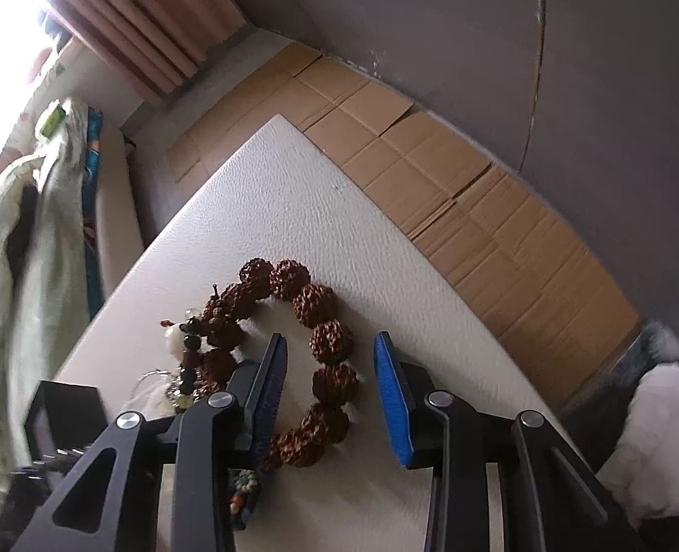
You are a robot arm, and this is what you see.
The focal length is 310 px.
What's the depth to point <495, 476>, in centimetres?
Point <495, 476> sits about 9.9 centimetres away.
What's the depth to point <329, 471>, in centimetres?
Point <329, 471> sits about 12.5 centimetres away.
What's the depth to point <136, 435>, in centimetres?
Point <136, 435> sits about 5.8 centimetres away.
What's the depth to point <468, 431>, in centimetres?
Point <468, 431> sits about 6.7 centimetres away.
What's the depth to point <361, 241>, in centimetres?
Point <361, 241> sits about 14.8 centimetres away.
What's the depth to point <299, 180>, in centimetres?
Point <299, 180> sits about 17.2 centimetres away.
